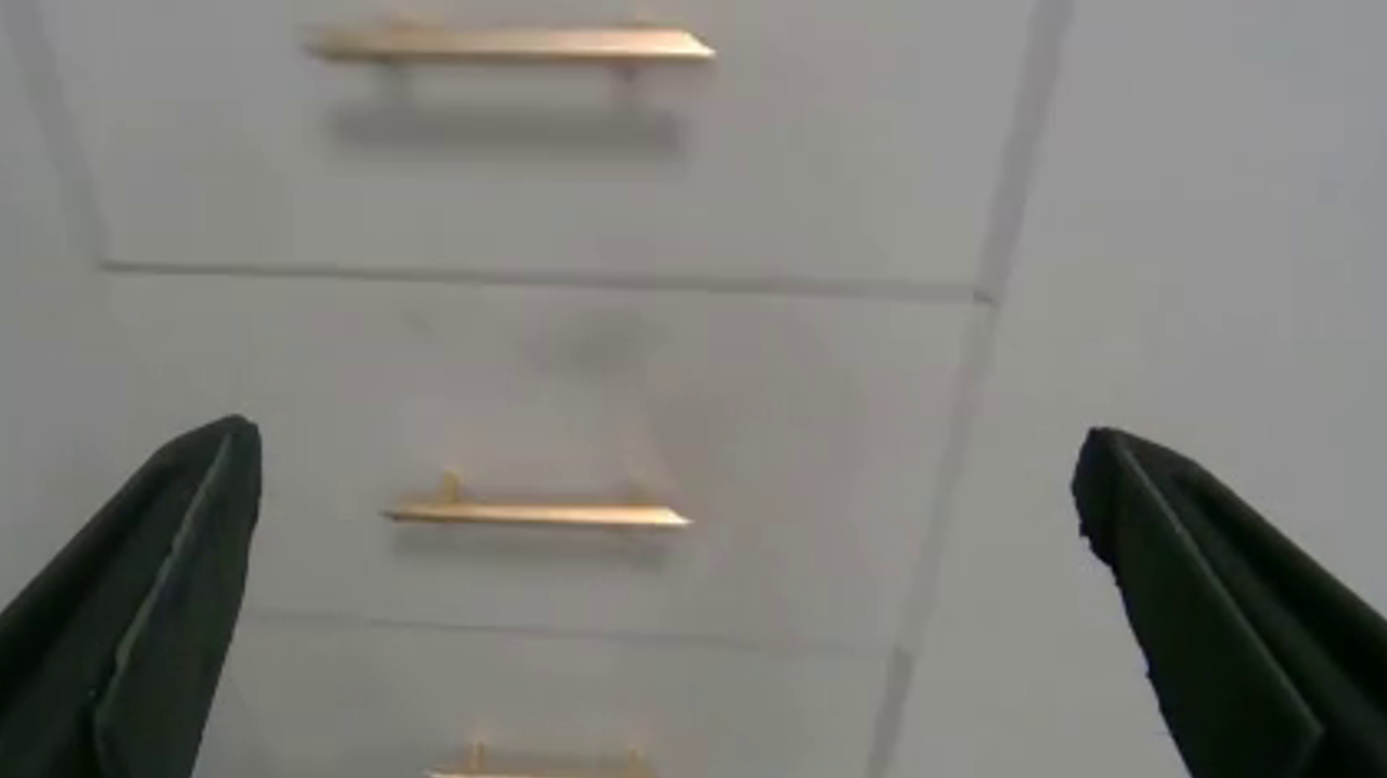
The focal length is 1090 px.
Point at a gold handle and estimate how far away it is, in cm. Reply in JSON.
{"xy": [362, 41], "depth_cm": 41.4}
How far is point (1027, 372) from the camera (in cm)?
49.2
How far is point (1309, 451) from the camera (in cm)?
50.9
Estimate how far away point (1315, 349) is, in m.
0.47
